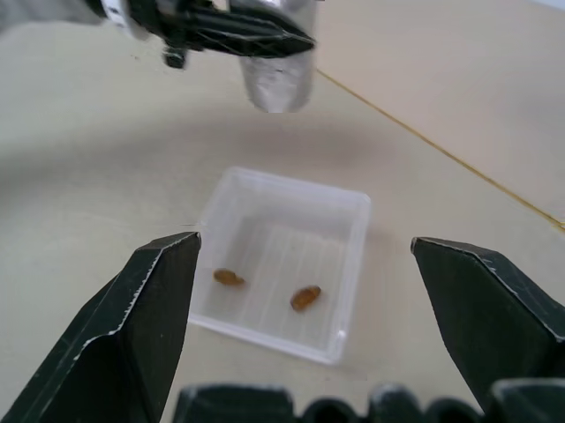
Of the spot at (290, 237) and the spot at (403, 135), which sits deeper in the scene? The spot at (403, 135).
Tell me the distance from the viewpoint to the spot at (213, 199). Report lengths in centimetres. About 27.4 centimeters.
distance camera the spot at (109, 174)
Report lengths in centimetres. About 30.5 centimeters.
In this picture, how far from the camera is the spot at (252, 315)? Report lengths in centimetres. About 23.0 centimeters.
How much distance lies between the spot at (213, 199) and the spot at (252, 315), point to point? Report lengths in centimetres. About 9.6 centimeters.
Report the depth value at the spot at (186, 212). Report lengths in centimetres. About 28.0 centimeters.
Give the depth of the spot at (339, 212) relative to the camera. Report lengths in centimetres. About 27.5 centimeters.
